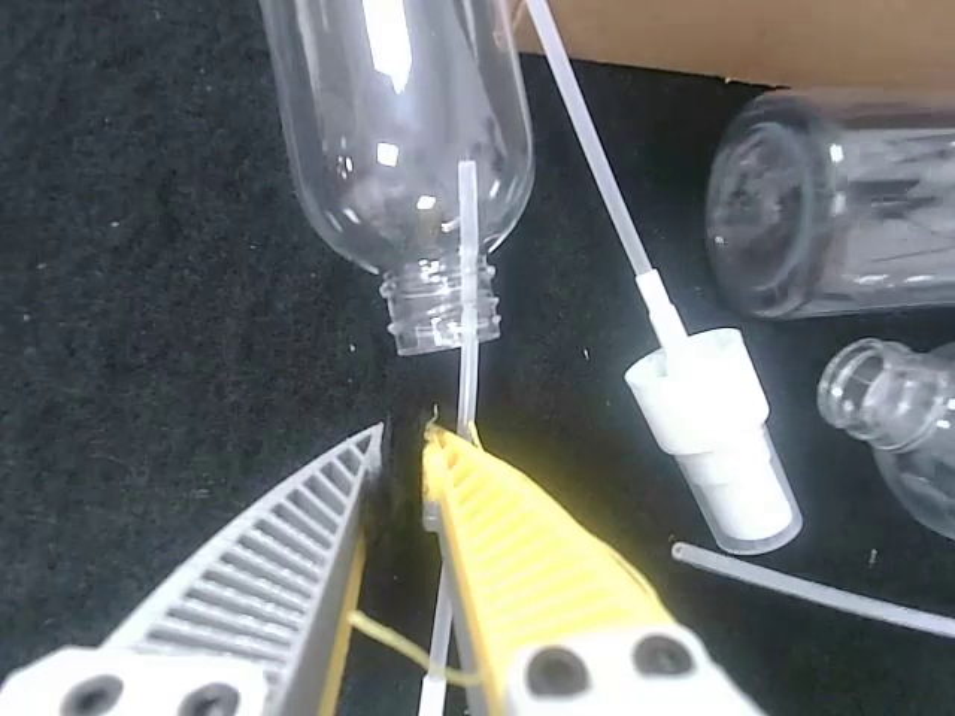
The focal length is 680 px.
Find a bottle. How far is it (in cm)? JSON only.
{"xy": [830, 200], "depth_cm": 11.5}
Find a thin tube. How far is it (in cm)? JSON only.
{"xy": [824, 595], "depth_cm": 14.9}
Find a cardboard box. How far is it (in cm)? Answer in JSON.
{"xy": [803, 44], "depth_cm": 13.9}
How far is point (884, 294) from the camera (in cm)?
12.5
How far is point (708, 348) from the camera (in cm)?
13.4
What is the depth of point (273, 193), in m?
0.148
